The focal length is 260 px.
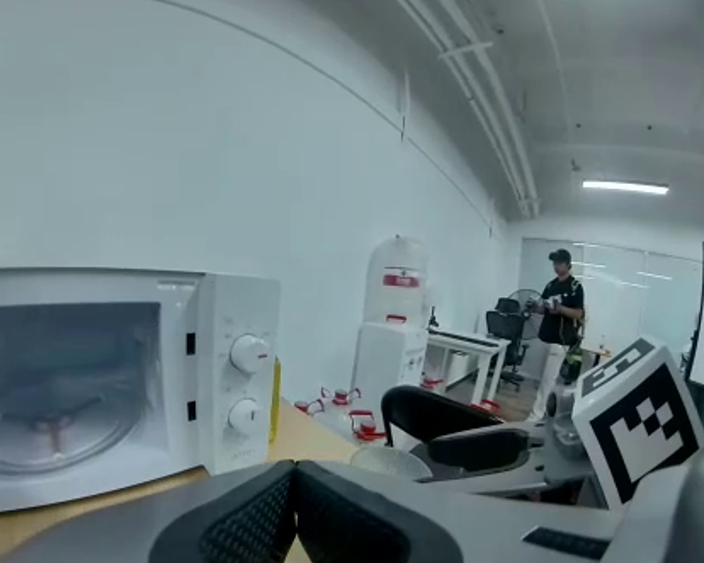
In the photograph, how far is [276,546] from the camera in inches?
2.44

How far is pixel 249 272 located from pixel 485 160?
3.655 meters

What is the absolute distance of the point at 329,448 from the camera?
342 mm

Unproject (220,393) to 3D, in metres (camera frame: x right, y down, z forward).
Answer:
(-0.128, 0.109, 0.213)

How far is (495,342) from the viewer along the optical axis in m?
1.930

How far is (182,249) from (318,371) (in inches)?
33.29

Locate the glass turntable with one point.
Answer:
[46,429]

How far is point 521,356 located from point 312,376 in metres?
3.550

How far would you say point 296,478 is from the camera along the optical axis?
0.265 ft

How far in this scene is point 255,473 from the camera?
7.4cm

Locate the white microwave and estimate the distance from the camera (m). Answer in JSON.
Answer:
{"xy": [51, 388], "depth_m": 0.209}

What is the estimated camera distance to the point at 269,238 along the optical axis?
3.242 ft

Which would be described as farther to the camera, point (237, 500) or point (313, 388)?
point (313, 388)

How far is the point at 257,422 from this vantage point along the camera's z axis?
23.2cm

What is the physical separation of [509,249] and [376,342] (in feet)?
14.247

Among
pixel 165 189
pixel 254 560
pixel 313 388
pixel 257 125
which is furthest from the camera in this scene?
pixel 313 388

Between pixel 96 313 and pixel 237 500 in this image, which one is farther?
pixel 96 313

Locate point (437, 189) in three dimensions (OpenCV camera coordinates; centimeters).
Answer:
(72.6, -77.1, 219.2)

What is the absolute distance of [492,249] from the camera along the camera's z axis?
3674 millimetres
